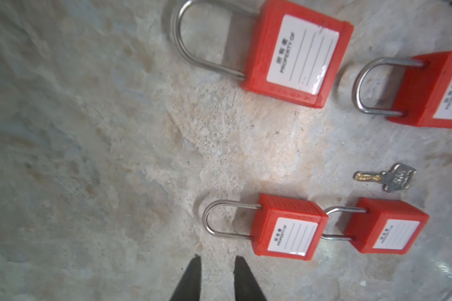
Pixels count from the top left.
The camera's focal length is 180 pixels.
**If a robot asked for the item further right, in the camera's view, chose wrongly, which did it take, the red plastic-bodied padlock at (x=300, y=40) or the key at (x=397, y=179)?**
the red plastic-bodied padlock

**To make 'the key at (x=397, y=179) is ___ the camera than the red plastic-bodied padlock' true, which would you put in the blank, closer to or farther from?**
farther from

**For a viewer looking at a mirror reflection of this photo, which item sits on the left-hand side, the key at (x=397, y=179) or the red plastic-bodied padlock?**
the key

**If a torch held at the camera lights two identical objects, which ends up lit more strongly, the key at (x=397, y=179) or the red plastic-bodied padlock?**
the red plastic-bodied padlock

